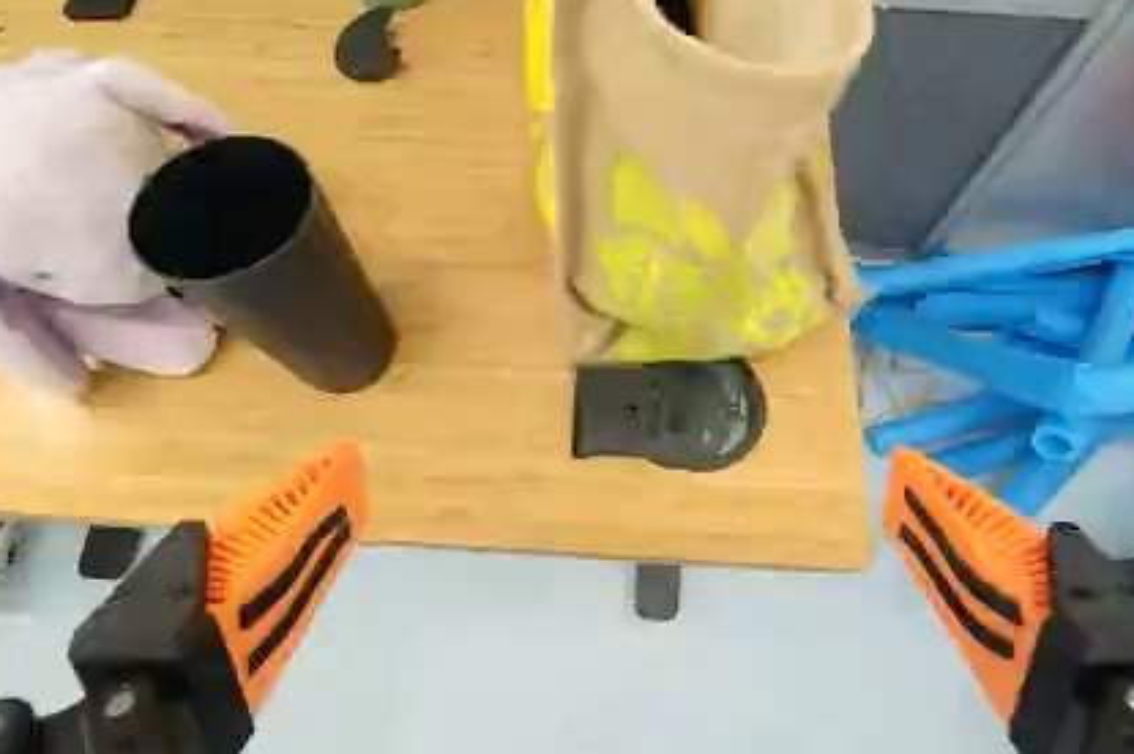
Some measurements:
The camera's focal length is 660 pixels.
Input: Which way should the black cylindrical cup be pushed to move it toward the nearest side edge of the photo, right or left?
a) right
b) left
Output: b)
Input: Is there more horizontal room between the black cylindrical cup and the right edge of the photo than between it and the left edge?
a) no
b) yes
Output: b)
